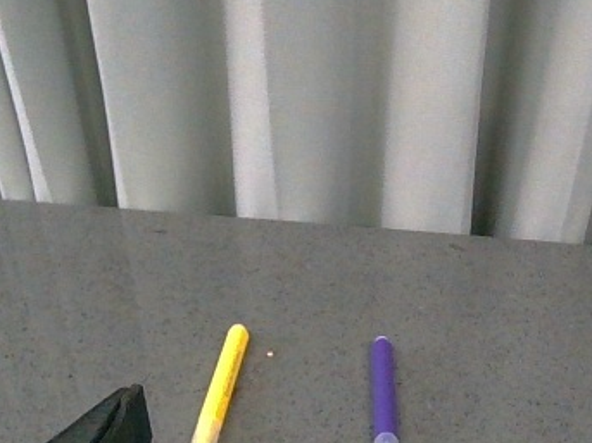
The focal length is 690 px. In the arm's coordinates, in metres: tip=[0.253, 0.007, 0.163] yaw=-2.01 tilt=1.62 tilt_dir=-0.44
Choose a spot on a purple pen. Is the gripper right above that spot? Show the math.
Purple pen: at (385, 412)
Where the gripper would land: below the image
Offset right in the image ≈ 0.018 m
Offset up in the image ≈ 0.270 m
Image right, in the arm's axes = (cos(yaw), sin(yaw)) = (cos(-2.01), sin(-2.01)) = (-0.425, -0.905)
Image up, in the arm's axes = (-sin(yaw), cos(yaw)) = (0.905, -0.425)
Move = offset right × image right + offset up × image up = 0.018 × (-0.425, -0.905) + 0.270 × (0.905, -0.425) = (0.237, -0.131) m
New position = tip + move = (0.253, 0.007) + (0.237, -0.131) = (0.490, -0.124) m
Length of the move = √(0.237² + (-0.131)²) = 0.271 m
Lined up (within 0.02 m)? 0.271 ≥ 0.02, so no
